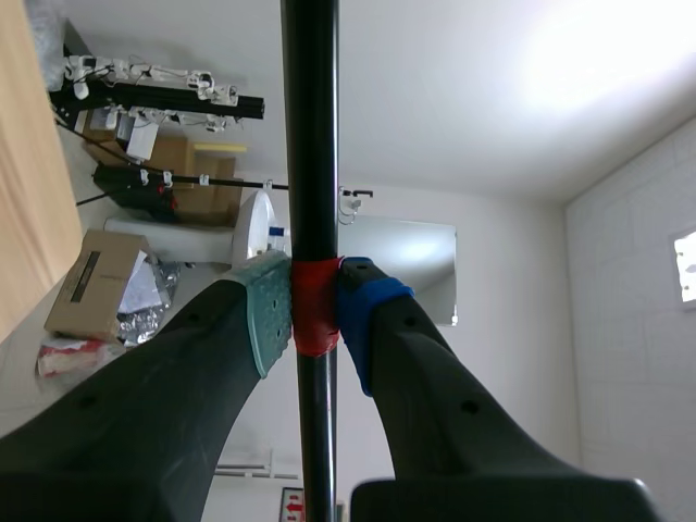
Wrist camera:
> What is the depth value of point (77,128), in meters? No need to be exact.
1.76
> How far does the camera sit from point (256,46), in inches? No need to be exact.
61
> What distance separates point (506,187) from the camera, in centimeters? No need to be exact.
249
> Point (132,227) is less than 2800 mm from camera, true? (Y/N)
Y
